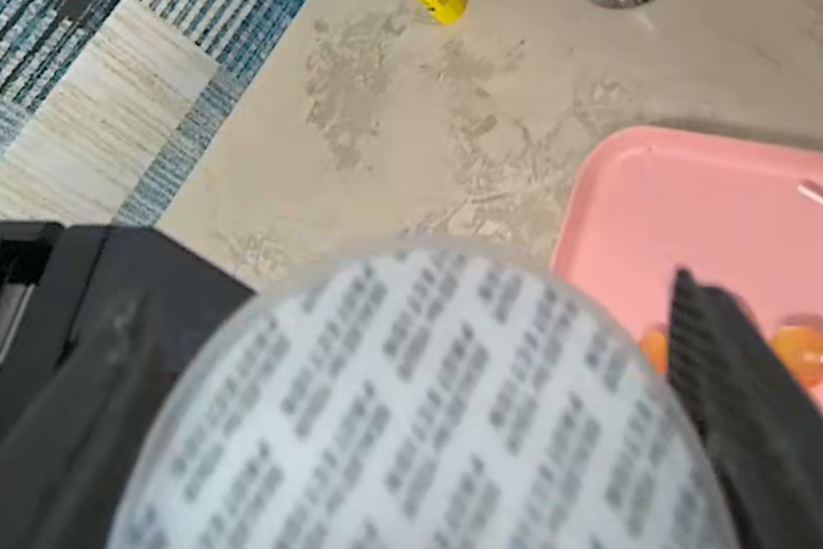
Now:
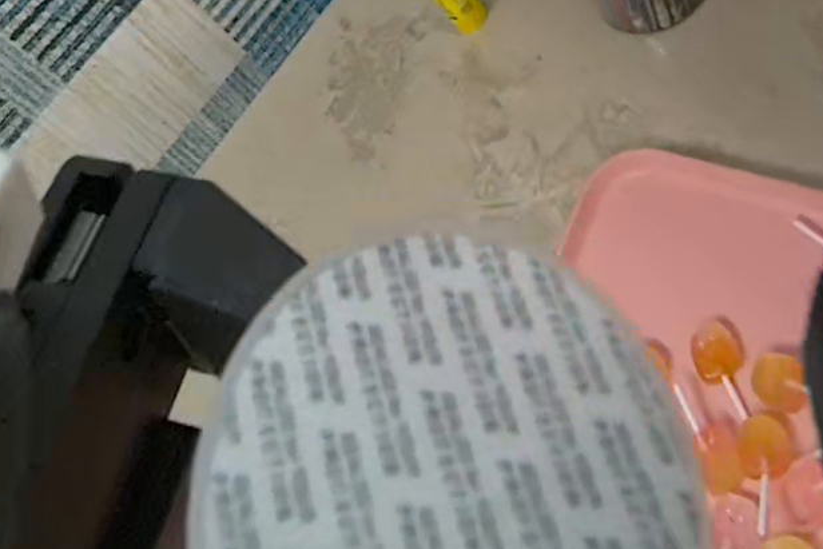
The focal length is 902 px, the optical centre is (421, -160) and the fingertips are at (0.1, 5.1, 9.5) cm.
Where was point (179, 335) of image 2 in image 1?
[126, 417]
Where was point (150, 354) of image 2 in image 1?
[93, 444]
